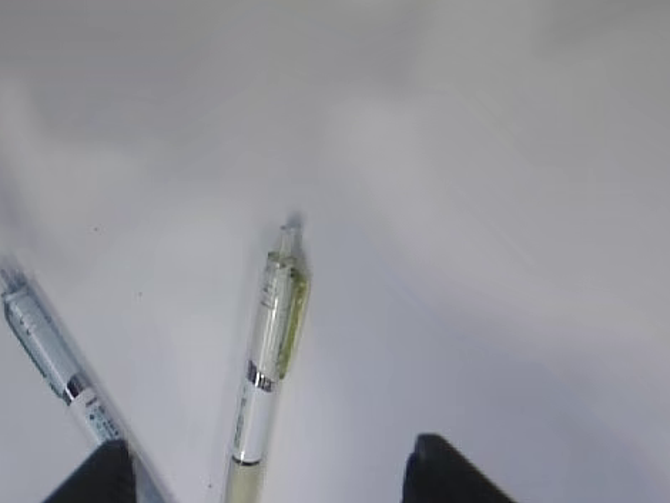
How far is it from the fingertips to the light-blue pen?
18.2 cm
